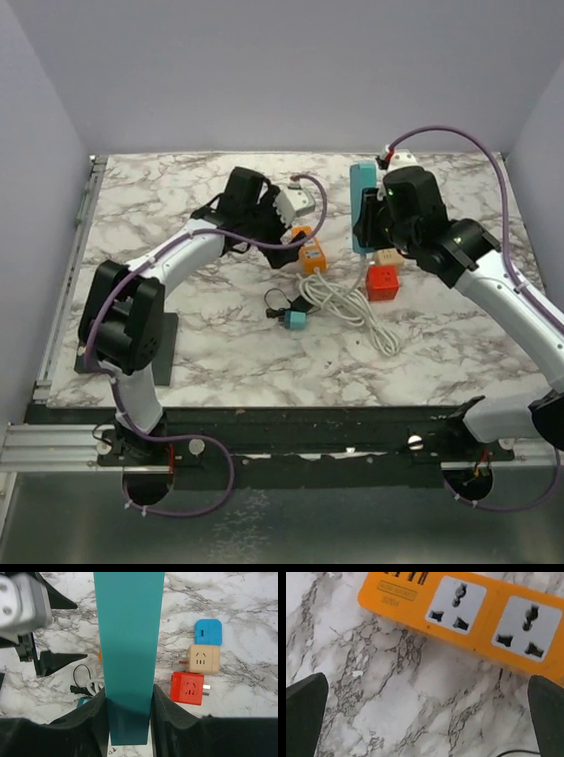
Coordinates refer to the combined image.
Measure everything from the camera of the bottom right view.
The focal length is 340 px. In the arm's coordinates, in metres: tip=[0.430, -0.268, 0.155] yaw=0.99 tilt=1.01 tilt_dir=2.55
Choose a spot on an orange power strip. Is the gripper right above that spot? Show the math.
Orange power strip: at (474, 614)
Where the gripper would land: (432, 685)
Error right in the image ≈ 0.029 m
Error up in the image ≈ 0.045 m
Image right, in the arm's axes = (cos(yaw), sin(yaw)) = (cos(0.99), sin(0.99)) = (0.549, 0.836)
Image up, in the arm's axes = (-sin(yaw), cos(yaw)) = (-0.836, 0.549)
Move = error right * image right + error up * image up = 0.029 * (0.549, 0.836) + 0.045 * (-0.836, 0.549) = (-0.022, 0.049) m
Target = tip + move = (0.430, -0.268) + (-0.022, 0.049) = (0.408, -0.219) m
Length of the move = sqrt((-0.022)^2 + 0.049^2) = 0.054 m
Lined up (within 0.02 m)? 0.054 >= 0.02, so no
